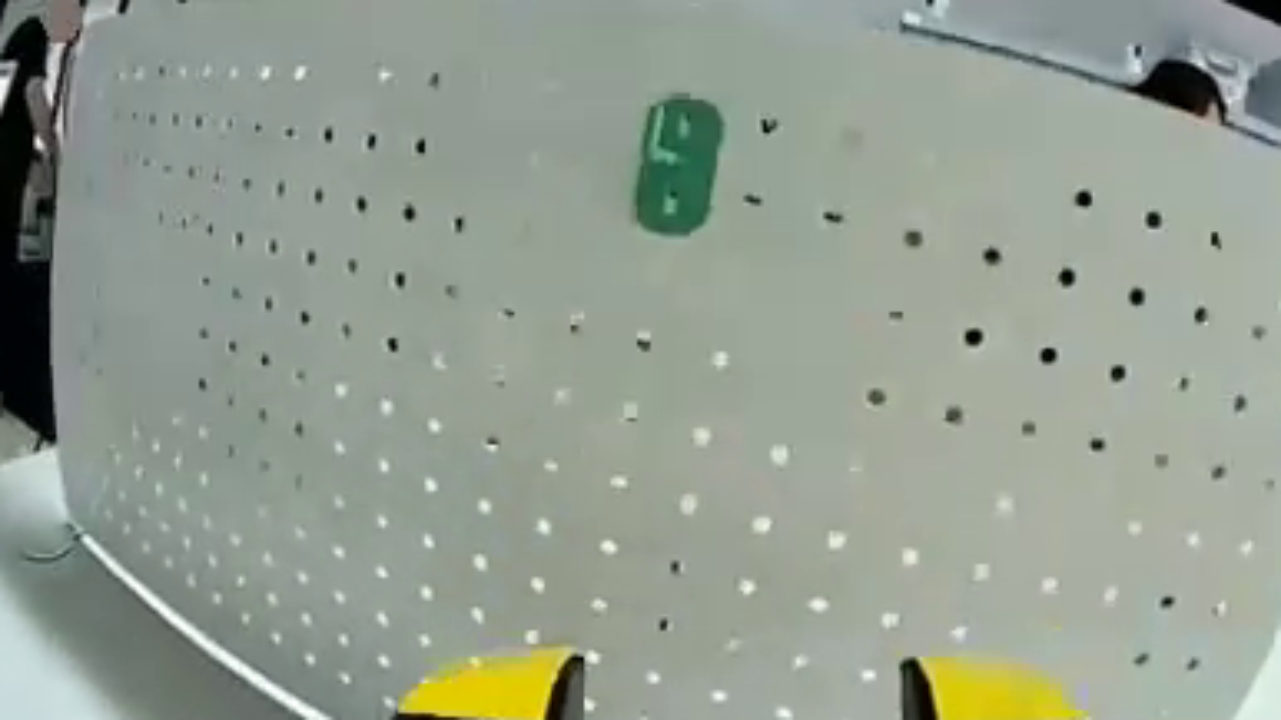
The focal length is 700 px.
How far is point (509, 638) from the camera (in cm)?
25.7
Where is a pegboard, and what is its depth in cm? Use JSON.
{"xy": [725, 416], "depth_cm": 22.9}
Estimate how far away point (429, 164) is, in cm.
23.9
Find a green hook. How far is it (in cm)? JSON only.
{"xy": [678, 164], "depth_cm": 22.1}
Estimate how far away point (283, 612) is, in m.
0.285
